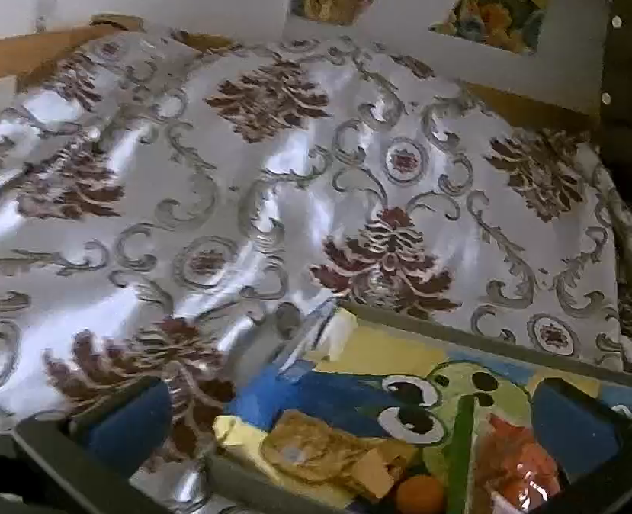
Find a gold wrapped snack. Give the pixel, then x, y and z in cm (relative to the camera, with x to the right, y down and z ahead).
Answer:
[312, 453], at (-0.4, 14.3, 39.7)

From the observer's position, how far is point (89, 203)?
578 mm

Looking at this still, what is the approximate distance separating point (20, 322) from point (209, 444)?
166 mm

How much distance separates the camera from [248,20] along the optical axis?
111.5 cm

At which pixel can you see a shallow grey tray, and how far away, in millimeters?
[501, 348], 525 millimeters

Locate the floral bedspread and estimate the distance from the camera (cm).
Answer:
(209,205), 62.4 cm

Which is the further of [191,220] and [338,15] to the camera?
[338,15]

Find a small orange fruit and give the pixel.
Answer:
(420, 499)

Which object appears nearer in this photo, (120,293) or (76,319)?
(76,319)

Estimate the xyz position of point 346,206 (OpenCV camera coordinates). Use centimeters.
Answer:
(3.6, -6.1, 67.8)

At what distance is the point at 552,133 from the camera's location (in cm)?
102.3

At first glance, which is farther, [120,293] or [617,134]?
[617,134]

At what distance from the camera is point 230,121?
71.0 cm

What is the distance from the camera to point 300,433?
41.2 centimetres

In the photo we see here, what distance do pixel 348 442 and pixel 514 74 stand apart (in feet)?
3.282

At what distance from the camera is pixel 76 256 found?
494mm

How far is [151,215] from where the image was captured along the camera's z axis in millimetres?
600

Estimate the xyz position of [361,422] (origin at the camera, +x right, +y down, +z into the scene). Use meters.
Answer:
(0.036, 0.135, 0.448)

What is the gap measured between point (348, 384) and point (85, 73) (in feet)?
2.124

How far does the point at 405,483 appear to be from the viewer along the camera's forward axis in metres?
0.359

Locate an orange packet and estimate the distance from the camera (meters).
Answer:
(521,468), 0.333 meters
